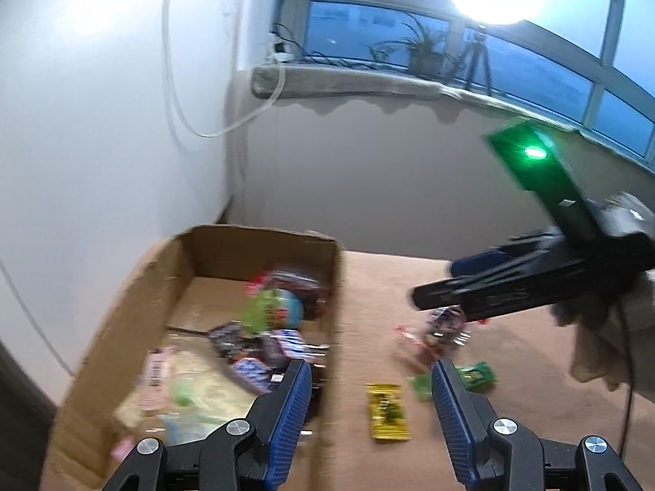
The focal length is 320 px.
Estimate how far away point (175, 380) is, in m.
0.171
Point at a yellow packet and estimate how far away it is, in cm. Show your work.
Pixel: (388, 413)
Edges: (368, 414), (404, 411)
Apparent size = √((404 - 368)² + (414 - 411)²) = 36 px
Actual size ≈ 2.7 cm
Depth = focal length · actual size / apparent size = 320 · 2.7 / 36 = 24.0 cm
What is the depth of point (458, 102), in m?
0.628
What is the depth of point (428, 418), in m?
0.234
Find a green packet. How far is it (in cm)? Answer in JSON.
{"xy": [472, 376], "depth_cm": 26.5}
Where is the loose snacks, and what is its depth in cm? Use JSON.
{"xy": [444, 335], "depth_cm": 27.7}
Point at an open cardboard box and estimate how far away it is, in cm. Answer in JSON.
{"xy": [121, 325], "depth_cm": 18.8}
